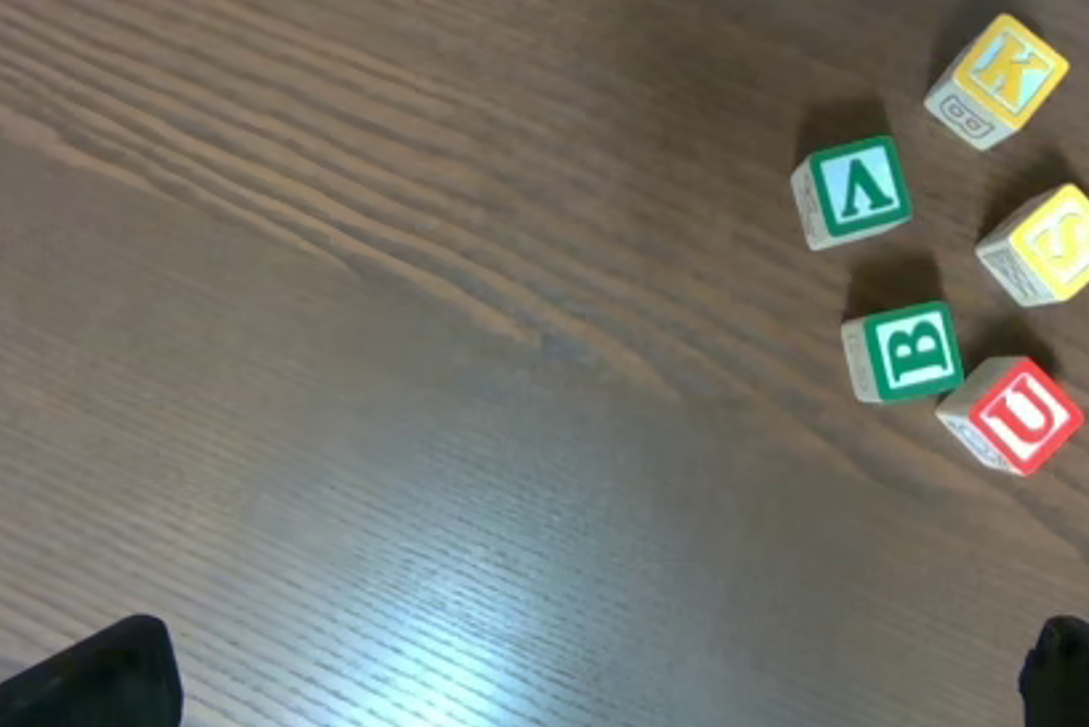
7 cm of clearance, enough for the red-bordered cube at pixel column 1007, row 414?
yes
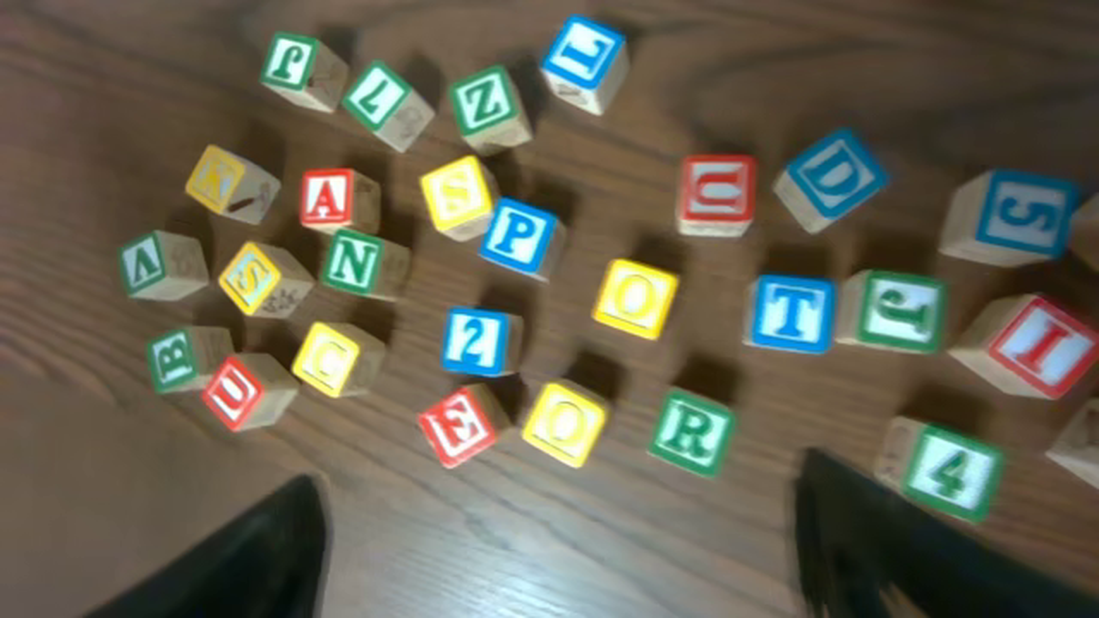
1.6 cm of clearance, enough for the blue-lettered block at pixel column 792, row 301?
no
